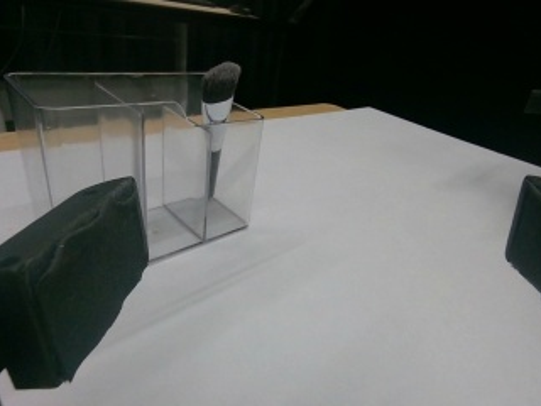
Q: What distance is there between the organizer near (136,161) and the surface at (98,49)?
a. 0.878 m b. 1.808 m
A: b
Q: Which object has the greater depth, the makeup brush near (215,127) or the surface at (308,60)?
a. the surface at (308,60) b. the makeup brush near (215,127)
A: a
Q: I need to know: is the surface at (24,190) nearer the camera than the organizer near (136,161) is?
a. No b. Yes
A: a
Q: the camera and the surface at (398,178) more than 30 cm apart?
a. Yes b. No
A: a
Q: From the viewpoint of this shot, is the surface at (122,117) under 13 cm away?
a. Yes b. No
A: b
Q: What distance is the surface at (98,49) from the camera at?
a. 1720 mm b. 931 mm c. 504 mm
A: a
